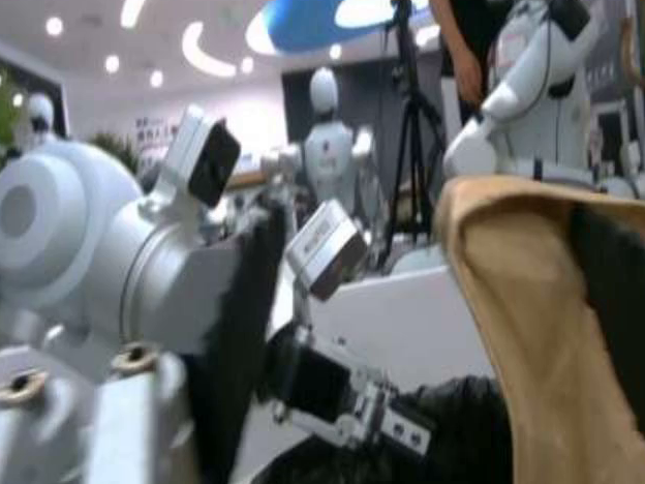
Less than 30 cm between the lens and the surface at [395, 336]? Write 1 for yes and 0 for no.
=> 0
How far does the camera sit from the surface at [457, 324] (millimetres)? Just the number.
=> 647
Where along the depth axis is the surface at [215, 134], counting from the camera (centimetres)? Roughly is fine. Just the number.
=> 38
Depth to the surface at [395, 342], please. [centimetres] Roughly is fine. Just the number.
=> 65
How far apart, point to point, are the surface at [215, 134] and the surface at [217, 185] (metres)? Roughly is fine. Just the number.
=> 0.03
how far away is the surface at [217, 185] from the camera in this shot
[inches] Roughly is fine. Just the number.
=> 15
